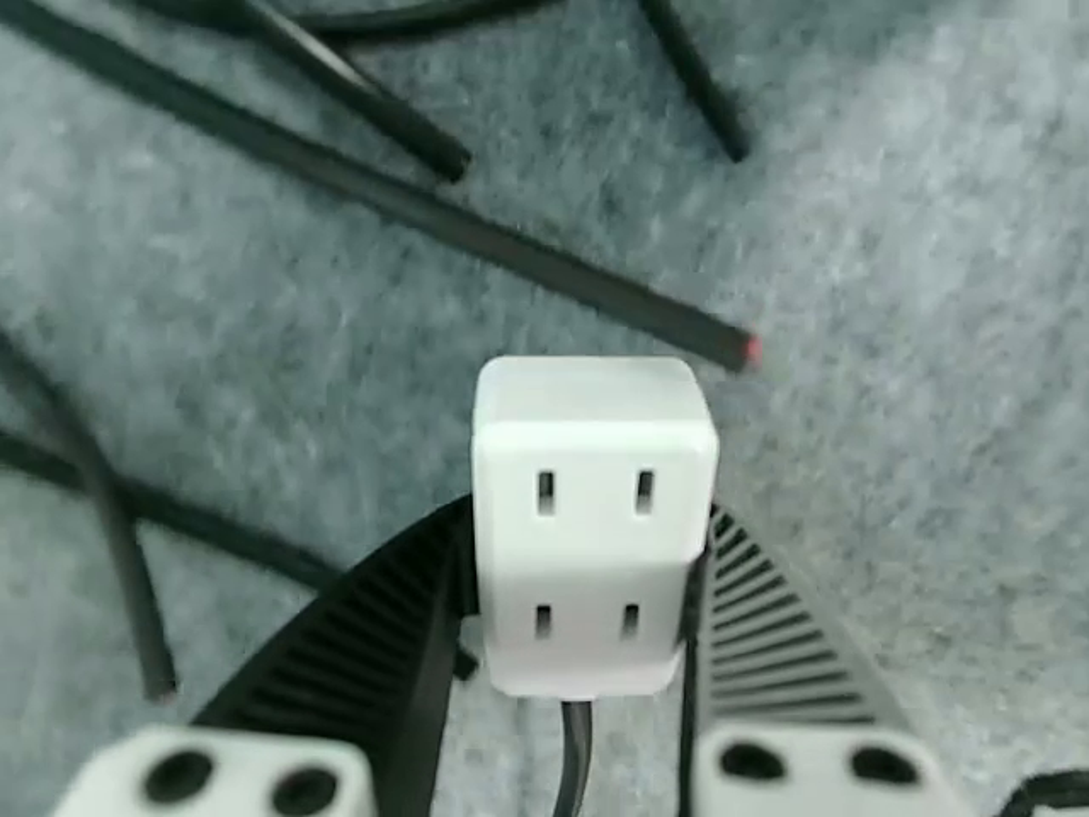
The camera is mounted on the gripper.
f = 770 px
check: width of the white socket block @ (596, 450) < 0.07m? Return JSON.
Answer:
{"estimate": true}
